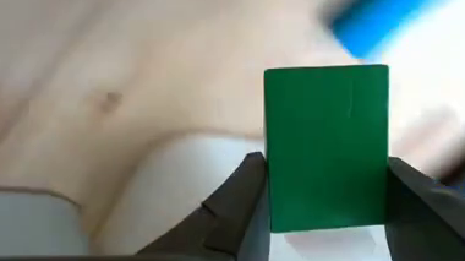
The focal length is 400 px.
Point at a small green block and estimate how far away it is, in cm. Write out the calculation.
Location: (326, 102)
Endpoints: (326, 67), (330, 228)
Size in the image = √((330 − 326)² + (228 − 67)²) = 161 px
True size ≈ 3.8 cm
Distance from the camera = focal length × true size ÷ size in the image = 400 × 3.8 ÷ 161 = 9.4 cm
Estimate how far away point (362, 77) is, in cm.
8.9
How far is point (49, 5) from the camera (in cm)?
11.5
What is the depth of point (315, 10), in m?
0.163
